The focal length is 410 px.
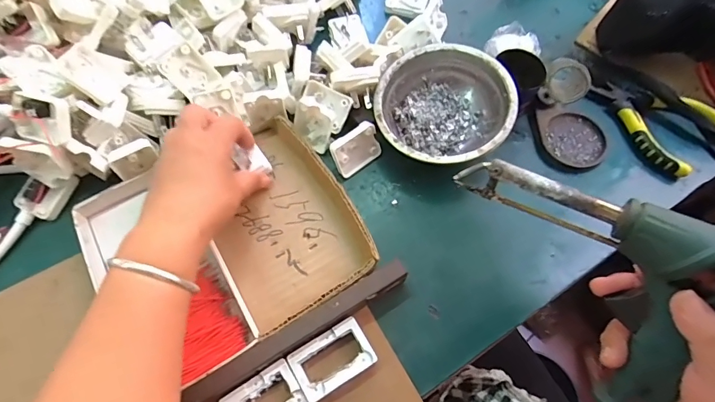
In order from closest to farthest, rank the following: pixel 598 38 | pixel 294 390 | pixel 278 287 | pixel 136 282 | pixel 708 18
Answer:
pixel 136 282, pixel 294 390, pixel 278 287, pixel 708 18, pixel 598 38

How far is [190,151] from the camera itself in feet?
1.01

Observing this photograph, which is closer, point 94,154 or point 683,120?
point 94,154

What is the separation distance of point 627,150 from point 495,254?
17.4cm

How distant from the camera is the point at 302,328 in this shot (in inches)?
12.40

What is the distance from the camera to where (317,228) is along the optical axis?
37.1 cm

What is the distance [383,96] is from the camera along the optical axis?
39.8cm

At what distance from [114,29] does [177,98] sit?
96 mm

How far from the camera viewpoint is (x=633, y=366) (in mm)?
267

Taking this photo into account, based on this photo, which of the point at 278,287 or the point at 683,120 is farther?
the point at 683,120

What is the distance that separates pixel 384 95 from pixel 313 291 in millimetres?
197

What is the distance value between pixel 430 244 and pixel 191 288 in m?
0.21

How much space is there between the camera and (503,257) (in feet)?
1.24

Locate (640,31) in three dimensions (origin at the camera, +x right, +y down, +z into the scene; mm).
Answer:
(276, -166, 400)

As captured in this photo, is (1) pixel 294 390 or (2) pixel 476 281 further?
(2) pixel 476 281

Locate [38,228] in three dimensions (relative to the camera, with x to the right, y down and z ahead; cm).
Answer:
(-29.4, 2.6, 37.8)

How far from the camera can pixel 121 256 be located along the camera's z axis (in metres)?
0.26

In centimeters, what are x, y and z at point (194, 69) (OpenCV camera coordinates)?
(-15.6, -12.6, 39.3)

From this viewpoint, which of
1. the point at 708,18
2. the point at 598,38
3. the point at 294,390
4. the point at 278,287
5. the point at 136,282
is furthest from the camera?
the point at 598,38

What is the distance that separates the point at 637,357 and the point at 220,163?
0.32 meters

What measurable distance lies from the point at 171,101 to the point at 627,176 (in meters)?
0.44

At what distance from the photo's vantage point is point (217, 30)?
0.41m

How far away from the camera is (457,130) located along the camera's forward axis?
40.7cm
